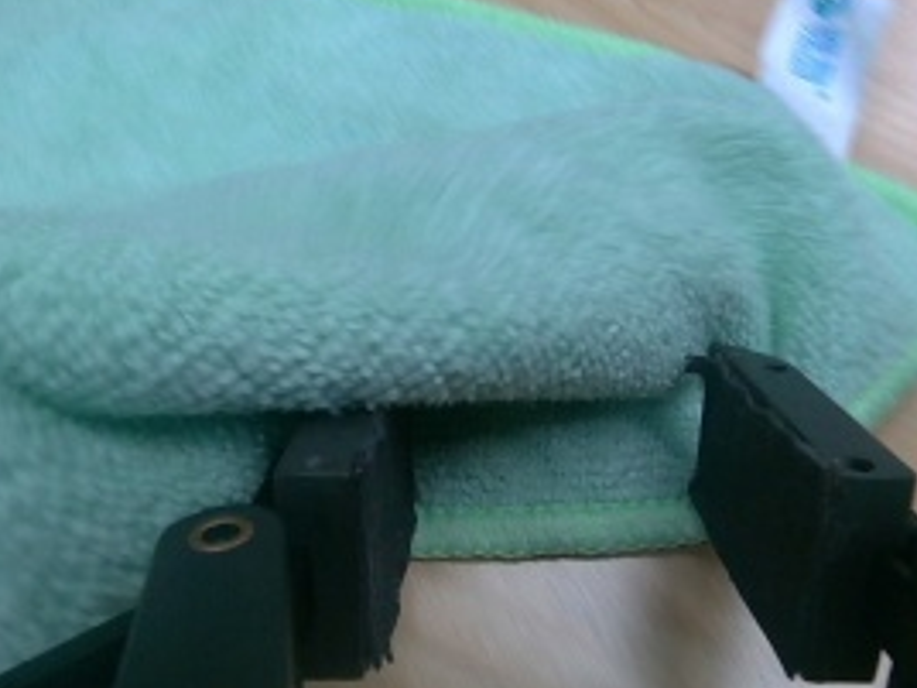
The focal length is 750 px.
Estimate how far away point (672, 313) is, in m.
0.093
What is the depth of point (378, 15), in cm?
15.9
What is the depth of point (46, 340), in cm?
8.3
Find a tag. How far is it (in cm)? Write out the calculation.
Pixel: (816, 53)
Edge pixels: (760, 45), (868, 76)
Size in the image = √((868 − 760)² + (76 − 45)²) = 112 px
Actual size ≈ 2.4 cm
Depth = focal length × actual size / size in the image = 750 × 2.4 / 112 = 16.1 cm
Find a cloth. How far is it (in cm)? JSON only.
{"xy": [337, 278], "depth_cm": 8.7}
